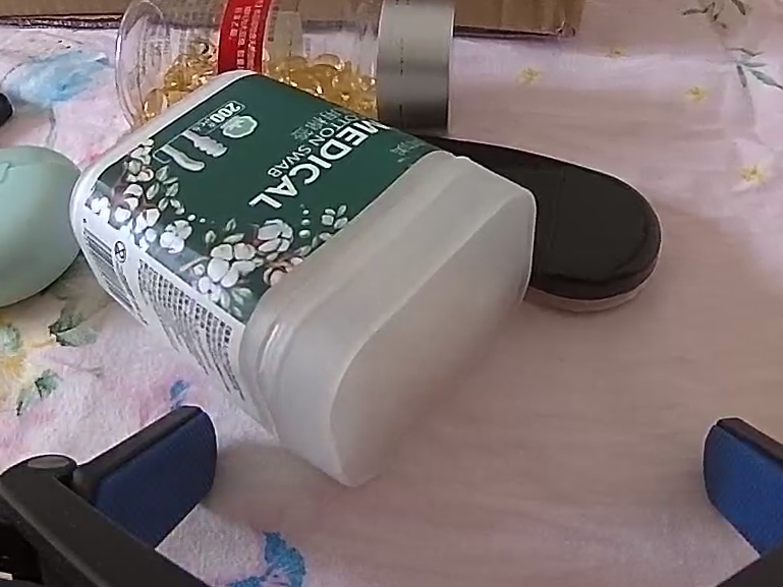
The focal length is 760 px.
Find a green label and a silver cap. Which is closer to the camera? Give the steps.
Green label: at (265, 169), depth ≈ 14.7 cm
Silver cap: at (417, 26), depth ≈ 19.0 cm
Depths: 14.7 < 19.0
Closer: green label
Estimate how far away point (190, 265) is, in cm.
12.9
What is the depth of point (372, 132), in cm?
15.5
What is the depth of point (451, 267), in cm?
13.4
